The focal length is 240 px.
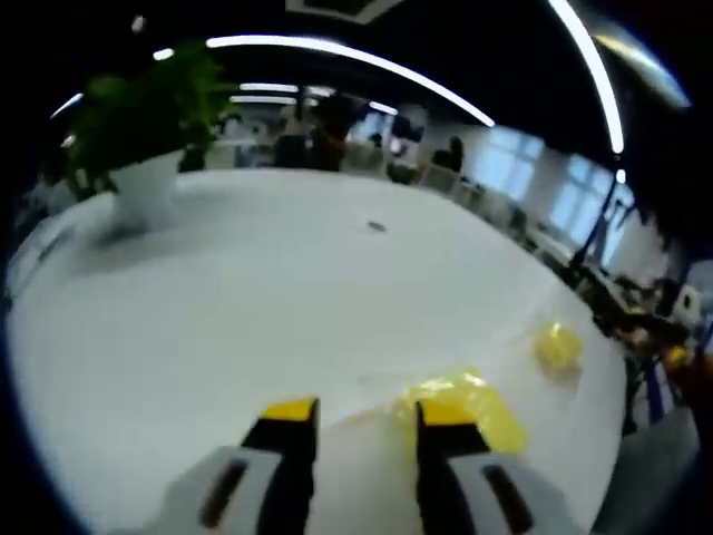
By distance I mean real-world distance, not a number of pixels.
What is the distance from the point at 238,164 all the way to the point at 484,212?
13.578ft

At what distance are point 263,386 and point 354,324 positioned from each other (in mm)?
107

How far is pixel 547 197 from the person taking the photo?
299.0cm

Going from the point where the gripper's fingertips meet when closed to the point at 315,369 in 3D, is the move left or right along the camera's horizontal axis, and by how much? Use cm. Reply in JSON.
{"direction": "left", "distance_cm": 3.8}

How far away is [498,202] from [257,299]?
4811mm

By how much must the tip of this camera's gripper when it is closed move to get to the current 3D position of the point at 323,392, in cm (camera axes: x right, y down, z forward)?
(-3.0, 2.7, 3.7)

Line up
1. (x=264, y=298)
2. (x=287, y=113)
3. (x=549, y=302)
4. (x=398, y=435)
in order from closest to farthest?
(x=398, y=435) < (x=264, y=298) < (x=549, y=302) < (x=287, y=113)

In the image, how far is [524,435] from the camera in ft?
0.503

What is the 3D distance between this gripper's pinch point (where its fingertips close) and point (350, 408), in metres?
0.050

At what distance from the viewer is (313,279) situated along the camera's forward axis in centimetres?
26.8

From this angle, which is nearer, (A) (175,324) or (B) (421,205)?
(A) (175,324)

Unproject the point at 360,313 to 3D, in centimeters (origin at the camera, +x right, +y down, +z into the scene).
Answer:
(-0.7, 2.6, 24.2)

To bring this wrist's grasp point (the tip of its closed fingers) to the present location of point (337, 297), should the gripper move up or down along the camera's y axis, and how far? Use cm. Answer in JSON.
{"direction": "up", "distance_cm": 4.1}

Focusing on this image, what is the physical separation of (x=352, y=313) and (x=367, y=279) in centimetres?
7.1

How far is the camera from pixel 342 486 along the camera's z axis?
106 millimetres

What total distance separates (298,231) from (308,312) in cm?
18.5

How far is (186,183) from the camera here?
0.467 metres

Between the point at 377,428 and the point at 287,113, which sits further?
the point at 287,113

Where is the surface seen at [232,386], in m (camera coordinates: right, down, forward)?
(-0.099, 0.071, 0.140)

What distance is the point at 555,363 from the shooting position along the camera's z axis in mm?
229

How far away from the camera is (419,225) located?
0.544 meters

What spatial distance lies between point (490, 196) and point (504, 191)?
0.321 m

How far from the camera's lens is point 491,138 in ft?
11.954

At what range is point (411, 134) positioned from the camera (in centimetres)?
287.2

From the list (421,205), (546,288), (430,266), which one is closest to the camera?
(430,266)

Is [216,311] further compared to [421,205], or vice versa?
[421,205]

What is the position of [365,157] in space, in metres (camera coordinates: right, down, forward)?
(-0.012, -1.427, 2.267)
